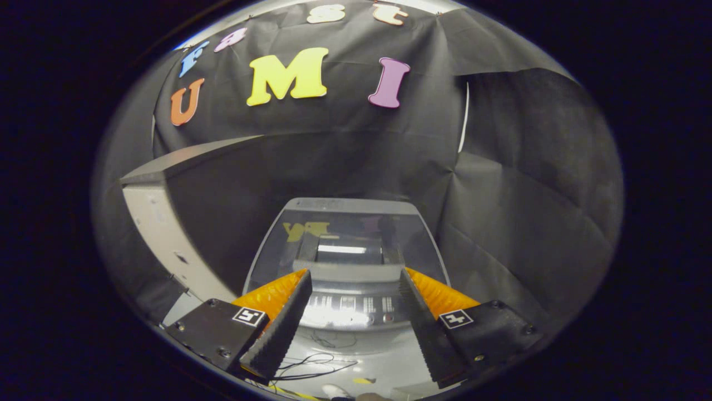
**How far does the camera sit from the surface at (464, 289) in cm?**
58.5 cm

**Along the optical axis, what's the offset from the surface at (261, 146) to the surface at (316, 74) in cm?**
-17.1 cm

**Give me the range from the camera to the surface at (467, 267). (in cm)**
59.9 cm

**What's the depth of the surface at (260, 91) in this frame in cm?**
52.6 cm

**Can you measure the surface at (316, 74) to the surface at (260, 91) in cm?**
26.1 cm

